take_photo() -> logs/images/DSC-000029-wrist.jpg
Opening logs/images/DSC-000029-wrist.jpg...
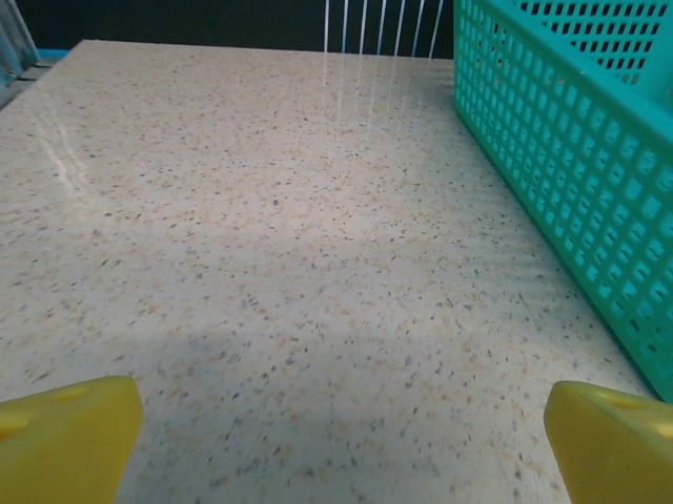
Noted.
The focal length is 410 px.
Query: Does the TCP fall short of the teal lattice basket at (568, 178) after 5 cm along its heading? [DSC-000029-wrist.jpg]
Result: yes
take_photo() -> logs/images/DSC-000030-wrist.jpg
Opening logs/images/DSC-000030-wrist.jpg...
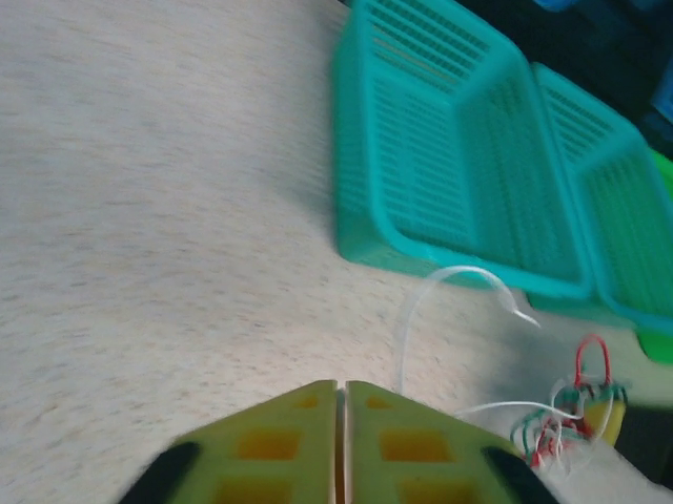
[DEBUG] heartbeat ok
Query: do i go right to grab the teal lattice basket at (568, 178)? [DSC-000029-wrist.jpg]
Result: yes
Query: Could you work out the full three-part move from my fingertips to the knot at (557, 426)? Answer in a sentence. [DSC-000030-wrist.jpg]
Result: Using the gripper's own axes, the move from the fingertips to the knot at (557, 426) is 17.8 cm to the right, 20.7 cm down and 16.8 cm forward.
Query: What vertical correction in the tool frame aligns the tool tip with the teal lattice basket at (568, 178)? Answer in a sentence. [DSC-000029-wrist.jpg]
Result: The gripper's vertical error to the teal lattice basket at (568, 178), expressed in its own frame, is 1.4 cm up.
